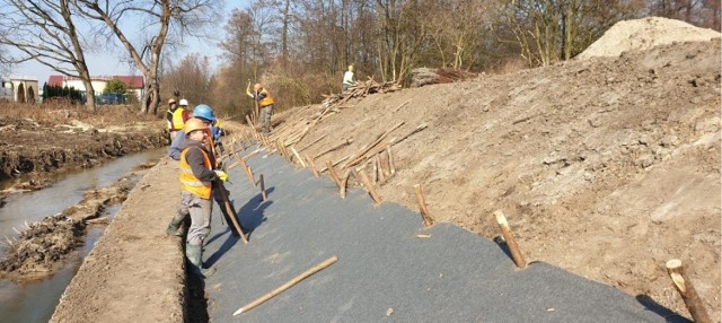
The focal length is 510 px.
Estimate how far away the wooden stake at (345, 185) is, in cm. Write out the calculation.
Endpoints: (349, 168), (341, 198)
Actual span ≈ 39.5 cm
Span in pixels = √((349 - 341)² + (198 - 168)²) = 31 px
Depth = focal length · actual span / span in pixels = 510 · 39.5 / 31 = 649.8 cm
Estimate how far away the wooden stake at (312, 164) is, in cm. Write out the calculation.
Endpoints: (305, 154), (318, 176)
Actual span ≈ 42.0 cm
Span in pixels = √((318 - 305)² + (176 - 154)²) = 26 px
Depth = focal length · actual span / span in pixels = 510 · 42.0 / 26 = 823.8 cm
